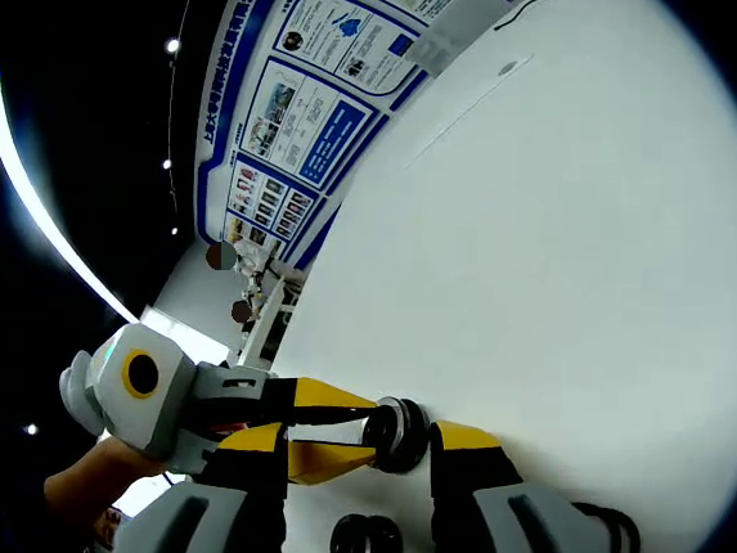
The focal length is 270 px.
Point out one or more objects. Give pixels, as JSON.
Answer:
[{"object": "rubber rings", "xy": [618, 538]}]

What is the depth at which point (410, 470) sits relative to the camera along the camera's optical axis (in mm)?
118

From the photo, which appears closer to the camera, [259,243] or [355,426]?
[355,426]

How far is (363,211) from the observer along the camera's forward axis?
569 millimetres

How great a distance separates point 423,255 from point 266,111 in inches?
100.97

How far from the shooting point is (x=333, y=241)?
70.7cm

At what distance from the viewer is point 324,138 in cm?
225.8

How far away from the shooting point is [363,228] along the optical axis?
1.619 feet

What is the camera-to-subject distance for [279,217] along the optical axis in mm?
3259

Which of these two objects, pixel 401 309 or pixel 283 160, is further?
pixel 283 160

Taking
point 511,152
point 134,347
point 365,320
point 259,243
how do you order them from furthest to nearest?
point 259,243, point 365,320, point 511,152, point 134,347

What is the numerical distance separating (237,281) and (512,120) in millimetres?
4451

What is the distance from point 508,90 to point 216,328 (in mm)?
4335

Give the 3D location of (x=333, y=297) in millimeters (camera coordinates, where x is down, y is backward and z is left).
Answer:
(33, -425, 54)

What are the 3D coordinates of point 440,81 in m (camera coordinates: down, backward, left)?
(-0.592, -0.648, -0.220)

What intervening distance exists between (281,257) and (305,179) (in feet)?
5.146

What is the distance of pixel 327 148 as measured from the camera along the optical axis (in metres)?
2.352

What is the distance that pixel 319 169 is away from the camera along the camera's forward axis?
2566 mm
